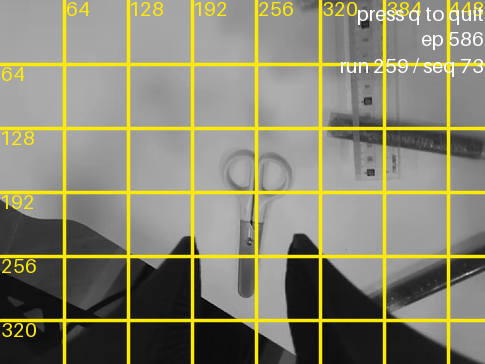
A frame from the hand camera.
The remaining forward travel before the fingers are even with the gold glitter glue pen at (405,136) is 137 mm.
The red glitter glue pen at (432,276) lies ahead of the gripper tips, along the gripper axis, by 111 mm.
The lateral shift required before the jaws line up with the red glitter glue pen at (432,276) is 141 mm to the right.
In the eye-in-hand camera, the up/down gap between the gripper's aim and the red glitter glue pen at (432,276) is 111 mm down.
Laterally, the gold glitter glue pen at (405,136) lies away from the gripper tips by 115 mm to the right.
